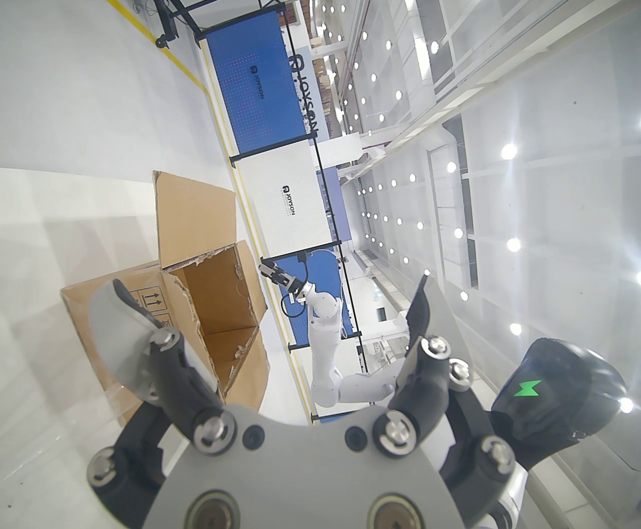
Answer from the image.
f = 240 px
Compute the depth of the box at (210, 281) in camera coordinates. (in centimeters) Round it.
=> ~61 cm
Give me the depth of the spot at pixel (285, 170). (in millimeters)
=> ~3073 mm
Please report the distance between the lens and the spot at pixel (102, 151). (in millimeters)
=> ~1141 mm
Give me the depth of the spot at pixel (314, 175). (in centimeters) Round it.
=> ~308 cm
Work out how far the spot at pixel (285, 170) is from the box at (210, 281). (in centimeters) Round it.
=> ~278 cm
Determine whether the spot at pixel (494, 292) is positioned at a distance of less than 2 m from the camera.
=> No
